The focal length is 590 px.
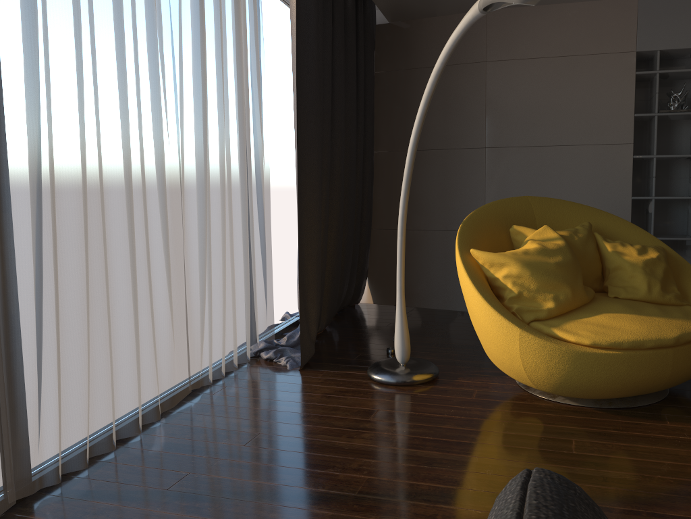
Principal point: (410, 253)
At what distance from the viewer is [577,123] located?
4.73m

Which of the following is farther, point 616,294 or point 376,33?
point 376,33

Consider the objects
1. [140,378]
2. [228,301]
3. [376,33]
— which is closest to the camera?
[140,378]

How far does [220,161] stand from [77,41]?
114cm

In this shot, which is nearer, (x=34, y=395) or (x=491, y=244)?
(x=34, y=395)

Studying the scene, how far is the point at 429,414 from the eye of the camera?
9.09 ft

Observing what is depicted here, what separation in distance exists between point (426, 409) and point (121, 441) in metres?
1.33

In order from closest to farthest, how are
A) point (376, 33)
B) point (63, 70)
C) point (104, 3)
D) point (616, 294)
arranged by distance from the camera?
point (63, 70) → point (104, 3) → point (616, 294) → point (376, 33)

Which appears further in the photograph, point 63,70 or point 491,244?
point 491,244

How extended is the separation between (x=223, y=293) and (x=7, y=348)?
1388 millimetres

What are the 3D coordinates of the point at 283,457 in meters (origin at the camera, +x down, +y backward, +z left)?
(0.80, -2.33, 0.50)

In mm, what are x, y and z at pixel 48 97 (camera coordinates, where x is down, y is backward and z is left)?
(-533, -2031, 1240)

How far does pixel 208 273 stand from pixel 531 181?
277cm

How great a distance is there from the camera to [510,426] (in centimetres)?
263

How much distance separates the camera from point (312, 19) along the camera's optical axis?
141 inches

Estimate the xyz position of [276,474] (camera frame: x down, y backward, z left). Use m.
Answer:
(0.81, -2.19, 0.50)

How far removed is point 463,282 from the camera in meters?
2.90

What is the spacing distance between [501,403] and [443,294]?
2.35 meters

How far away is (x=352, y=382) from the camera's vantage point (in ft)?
10.7

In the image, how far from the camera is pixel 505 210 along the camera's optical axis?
11.4ft

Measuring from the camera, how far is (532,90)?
4.79 meters

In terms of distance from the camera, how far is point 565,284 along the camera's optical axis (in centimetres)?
292

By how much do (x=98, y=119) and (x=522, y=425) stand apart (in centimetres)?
215
